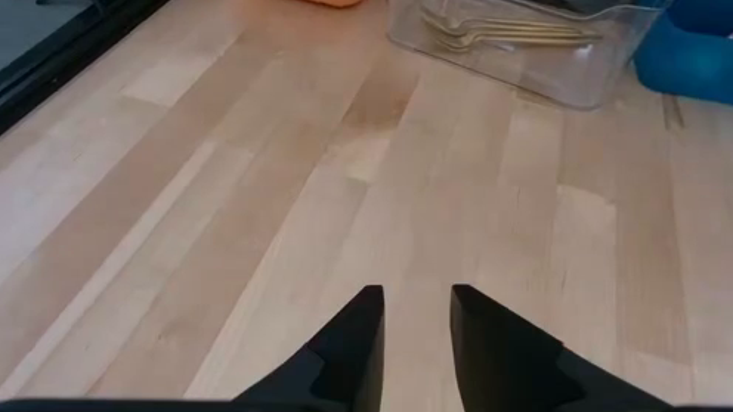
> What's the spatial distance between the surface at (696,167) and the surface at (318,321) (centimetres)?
35.3 centimetres
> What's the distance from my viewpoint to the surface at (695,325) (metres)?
0.310 metres
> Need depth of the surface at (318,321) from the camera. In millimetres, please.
295 millimetres
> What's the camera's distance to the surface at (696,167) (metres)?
0.410 metres
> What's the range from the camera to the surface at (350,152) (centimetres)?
39.3 centimetres
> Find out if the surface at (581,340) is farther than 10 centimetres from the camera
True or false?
True
